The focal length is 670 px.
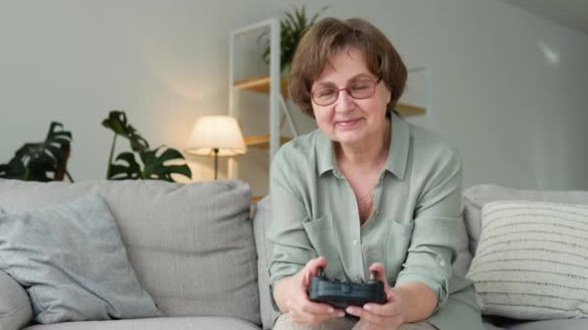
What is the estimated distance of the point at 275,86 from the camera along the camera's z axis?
11.9 feet

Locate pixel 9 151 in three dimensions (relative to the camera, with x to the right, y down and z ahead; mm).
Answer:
(-1311, -62, 3095)

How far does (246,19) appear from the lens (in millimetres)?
4101

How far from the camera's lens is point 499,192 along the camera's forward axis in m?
2.06

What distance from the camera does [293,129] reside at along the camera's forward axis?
12.8 ft

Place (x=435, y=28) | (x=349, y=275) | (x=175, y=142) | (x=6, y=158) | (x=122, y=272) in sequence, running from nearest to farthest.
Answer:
(x=349, y=275) < (x=122, y=272) < (x=6, y=158) < (x=175, y=142) < (x=435, y=28)

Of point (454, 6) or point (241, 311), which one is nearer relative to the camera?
point (241, 311)

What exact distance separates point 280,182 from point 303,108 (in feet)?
0.56

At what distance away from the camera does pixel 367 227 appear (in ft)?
4.38

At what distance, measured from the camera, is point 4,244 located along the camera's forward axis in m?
1.59

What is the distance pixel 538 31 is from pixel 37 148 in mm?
5294

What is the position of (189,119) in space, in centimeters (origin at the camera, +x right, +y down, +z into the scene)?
(-60, -26, 382)

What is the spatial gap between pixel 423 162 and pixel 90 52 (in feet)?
8.26

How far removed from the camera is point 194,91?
385cm

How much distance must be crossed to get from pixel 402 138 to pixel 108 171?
5.37 feet

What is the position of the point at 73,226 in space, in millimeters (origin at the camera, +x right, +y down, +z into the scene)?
(-554, 154, 1684)

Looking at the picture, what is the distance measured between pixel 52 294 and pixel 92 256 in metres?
0.13

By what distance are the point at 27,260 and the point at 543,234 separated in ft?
4.22

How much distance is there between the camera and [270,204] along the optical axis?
6.24 ft

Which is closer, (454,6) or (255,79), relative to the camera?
(255,79)

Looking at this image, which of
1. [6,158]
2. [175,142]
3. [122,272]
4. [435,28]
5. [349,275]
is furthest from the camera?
[435,28]

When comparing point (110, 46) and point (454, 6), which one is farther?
point (454, 6)

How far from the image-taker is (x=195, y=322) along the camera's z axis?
63.2 inches
